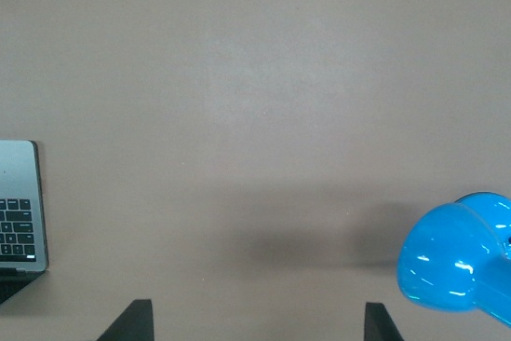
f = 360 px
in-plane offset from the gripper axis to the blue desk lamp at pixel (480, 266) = right by 18.7cm; down by 3.8cm
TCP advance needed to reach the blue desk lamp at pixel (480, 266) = 15.2cm
